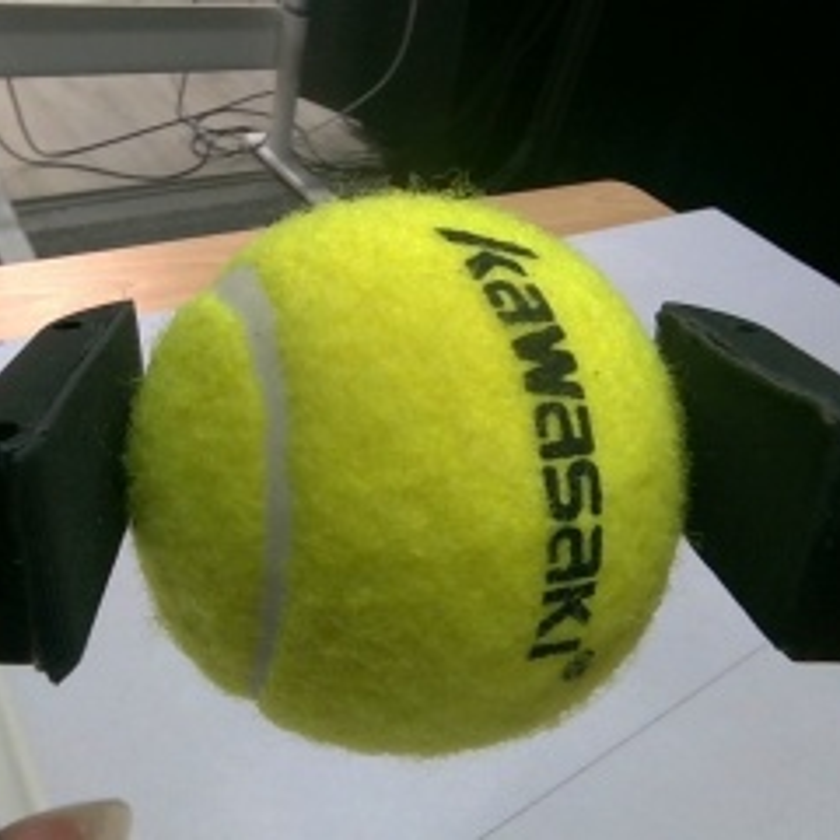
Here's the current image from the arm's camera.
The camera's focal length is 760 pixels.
Give me the width of the tennis ball @ (404, 463), please. 6.6 centimetres
i need the depth for the tennis ball @ (404, 463) 7.6 centimetres
